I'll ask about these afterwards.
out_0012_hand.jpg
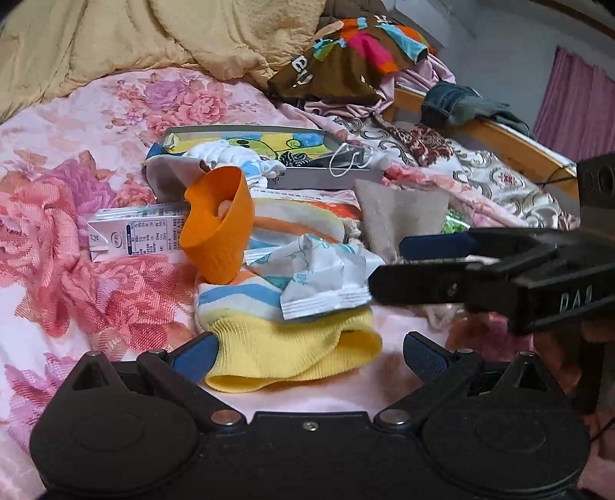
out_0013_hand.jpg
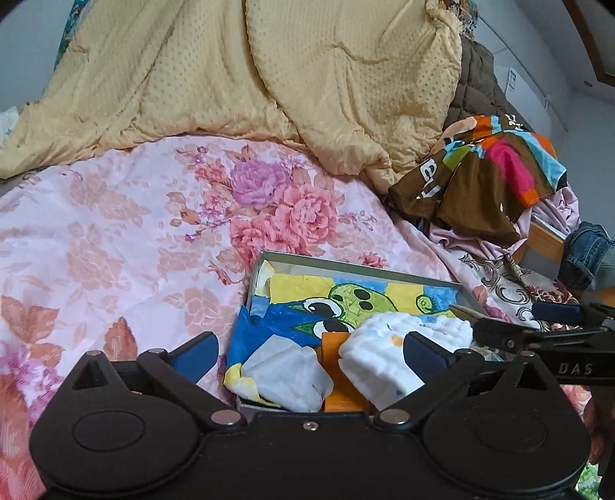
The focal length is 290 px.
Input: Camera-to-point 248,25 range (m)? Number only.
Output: 0.596
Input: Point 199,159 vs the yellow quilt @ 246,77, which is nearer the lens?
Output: point 199,159
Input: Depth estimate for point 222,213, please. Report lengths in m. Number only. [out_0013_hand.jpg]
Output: 0.461
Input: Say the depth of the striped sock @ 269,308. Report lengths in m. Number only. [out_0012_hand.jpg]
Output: 0.163
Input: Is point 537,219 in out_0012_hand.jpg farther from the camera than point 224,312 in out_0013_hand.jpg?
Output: Yes
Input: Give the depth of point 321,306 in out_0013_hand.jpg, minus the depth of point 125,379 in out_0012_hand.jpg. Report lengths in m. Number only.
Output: 0.299
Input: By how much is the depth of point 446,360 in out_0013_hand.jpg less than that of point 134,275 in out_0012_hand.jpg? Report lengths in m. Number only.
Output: 0.087
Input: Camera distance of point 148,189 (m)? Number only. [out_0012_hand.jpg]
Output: 0.316
